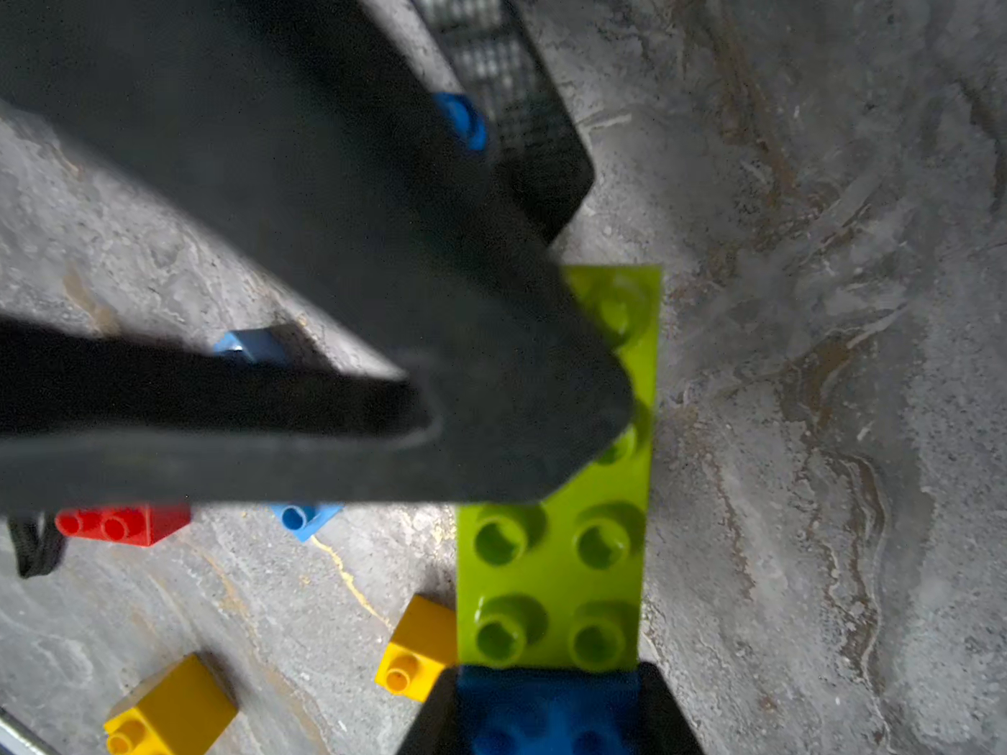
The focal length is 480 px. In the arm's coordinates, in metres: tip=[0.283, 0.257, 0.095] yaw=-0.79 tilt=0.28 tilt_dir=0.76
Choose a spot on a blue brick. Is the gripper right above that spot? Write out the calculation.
Blue brick: pixel (548, 726)
Going straight down, the gripper lands at: (551, 698)
Offset right in the image ≈ -0.001 m
Offset up in the image ≈ 0.005 m (measured parallel to the ground, though from here the point appears below the landing spot)
Image right, in the arm's axes = (cos(yaw), sin(yaw)) = (cos(-0.79), sin(-0.79)) = (0.704, -0.710)
Image up, in the arm's axes = (-sin(yaw), cos(yaw)) = (0.710, 0.704)
Move = offset right * image right + offset up * image up = -0.001 * (0.704, -0.710) + 0.005 * (0.710, 0.704) = (0.003, 0.004) m
New position = tip + move = (0.283, 0.257) + (0.003, 0.004) = (0.286, 0.261) m
Distance to move = sqrt(0.003^2 + 0.004^2) = 0.005 m
Lined up (within 0.02 m)? 0.005 < 0.02, so yes
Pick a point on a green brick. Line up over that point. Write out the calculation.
Green brick: pixel (552, 555)
Going straight down, the gripper lands at: (551, 698)
Offset right in the image ≈ -0.001 m
Offset up in the image ≈ 0.033 m
Image right, in the arm's axes = (cos(yaw), sin(yaw)) = (cos(-0.79), sin(-0.79)) = (0.704, -0.710)
Image up, in the arm's axes = (-sin(yaw), cos(yaw)) = (0.710, 0.704)
Move = offset right * image right + offset up * image up = -0.001 * (0.704, -0.710) + 0.033 * (0.710, 0.704) = (0.023, 0.024) m
New position = tip + move = (0.283, 0.257) + (0.023, 0.024) = (0.306, 0.281) m
Distance to move = sqrt(0.023^2 + 0.024^2) = 0.033 m
Lined up to begin with (within 0.02 m)? 0.033 >= 0.02, so no
